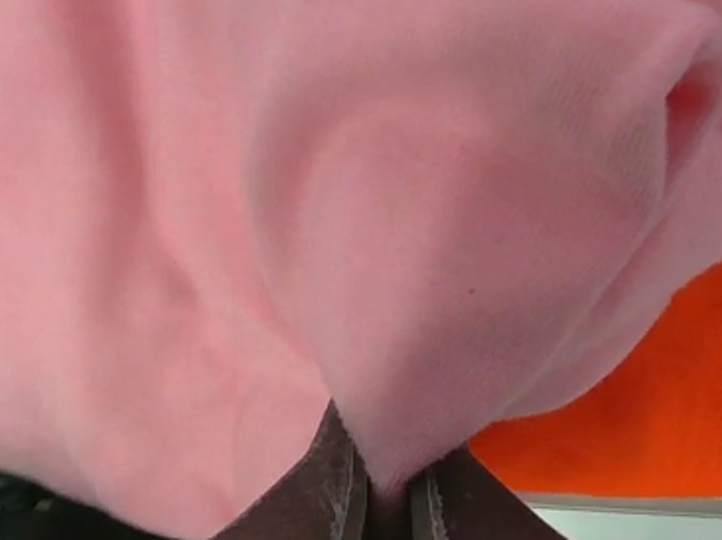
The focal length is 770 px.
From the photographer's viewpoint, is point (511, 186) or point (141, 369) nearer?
point (511, 186)

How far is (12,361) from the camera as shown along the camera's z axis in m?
0.194

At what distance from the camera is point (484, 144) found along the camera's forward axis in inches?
3.89

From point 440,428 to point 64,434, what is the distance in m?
0.134

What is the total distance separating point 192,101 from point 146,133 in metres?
0.016

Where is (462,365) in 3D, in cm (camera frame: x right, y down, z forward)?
(1.4, 1.3, 10.2)

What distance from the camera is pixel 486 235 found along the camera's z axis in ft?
0.326

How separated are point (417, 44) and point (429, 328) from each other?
0.037 metres

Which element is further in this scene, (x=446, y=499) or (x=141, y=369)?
(x=141, y=369)

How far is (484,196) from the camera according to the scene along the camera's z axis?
9.9 cm

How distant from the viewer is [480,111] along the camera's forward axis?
99 millimetres

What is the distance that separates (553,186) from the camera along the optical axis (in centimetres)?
9.8

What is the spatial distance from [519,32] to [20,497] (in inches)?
10.22

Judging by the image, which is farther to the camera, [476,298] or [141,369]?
[141,369]

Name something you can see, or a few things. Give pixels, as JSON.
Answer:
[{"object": "pink t-shirt", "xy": [231, 164]}]

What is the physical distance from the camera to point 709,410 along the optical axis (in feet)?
0.635

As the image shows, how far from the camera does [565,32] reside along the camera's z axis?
9.4cm

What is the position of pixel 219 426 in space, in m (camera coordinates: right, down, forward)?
(-0.032, 0.036, 0.175)
